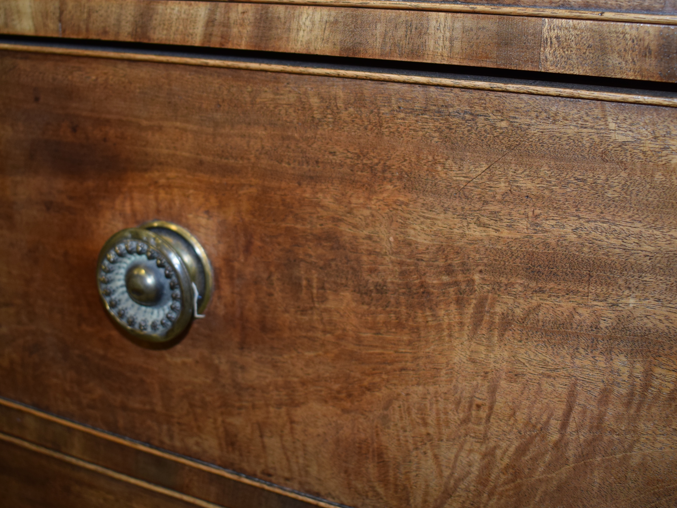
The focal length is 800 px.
Compute the depth of the beaded brass knob rosette at (154, 280) in camera coordinates.
approx. 26.6 centimetres
Let's figure out how wide the beaded brass knob rosette at (154, 280) is.
approx. 4.0 centimetres
